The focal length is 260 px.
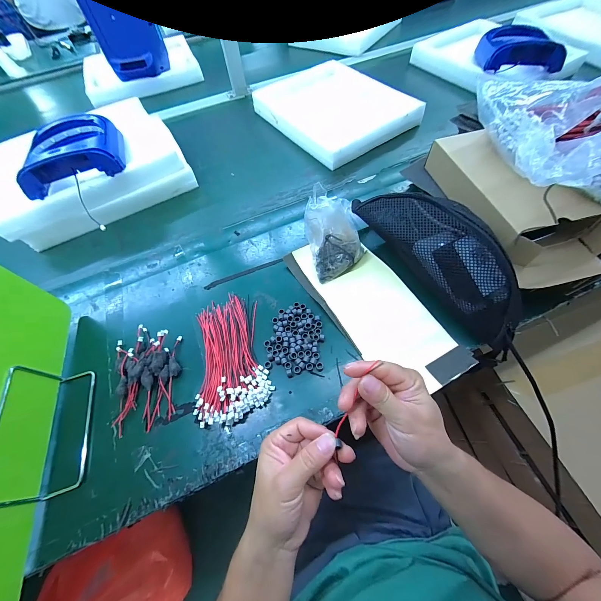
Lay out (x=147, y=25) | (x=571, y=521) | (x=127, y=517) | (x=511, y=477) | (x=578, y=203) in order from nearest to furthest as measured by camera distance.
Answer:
(x=127, y=517), (x=578, y=203), (x=571, y=521), (x=511, y=477), (x=147, y=25)

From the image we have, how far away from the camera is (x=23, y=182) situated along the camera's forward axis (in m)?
0.439

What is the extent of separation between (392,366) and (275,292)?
0.242 m

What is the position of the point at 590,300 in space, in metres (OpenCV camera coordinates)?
(0.604, 0.000, 0.541)

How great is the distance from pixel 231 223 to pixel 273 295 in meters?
0.199

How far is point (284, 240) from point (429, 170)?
29.4cm

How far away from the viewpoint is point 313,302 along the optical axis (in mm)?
412

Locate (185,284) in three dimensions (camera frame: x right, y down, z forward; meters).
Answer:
(-0.201, -0.028, 0.454)

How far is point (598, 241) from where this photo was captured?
13.89 inches

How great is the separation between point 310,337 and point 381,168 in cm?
42.4

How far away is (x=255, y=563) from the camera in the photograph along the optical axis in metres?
0.226

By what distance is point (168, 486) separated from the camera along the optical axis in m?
0.308

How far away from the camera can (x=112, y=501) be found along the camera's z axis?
11.97 inches

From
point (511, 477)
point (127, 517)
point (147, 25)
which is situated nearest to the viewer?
point (127, 517)

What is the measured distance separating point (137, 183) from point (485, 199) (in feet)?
2.019

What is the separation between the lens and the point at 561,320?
0.557 metres

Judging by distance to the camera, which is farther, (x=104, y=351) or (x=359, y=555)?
(x=104, y=351)

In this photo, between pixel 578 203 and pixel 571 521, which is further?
pixel 571 521

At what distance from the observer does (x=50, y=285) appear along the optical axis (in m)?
0.484

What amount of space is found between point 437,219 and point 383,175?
231mm

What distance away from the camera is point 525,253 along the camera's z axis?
1.143ft

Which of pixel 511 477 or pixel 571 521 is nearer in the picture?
pixel 571 521

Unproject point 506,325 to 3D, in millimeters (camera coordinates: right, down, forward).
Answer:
(266, 32, 336)
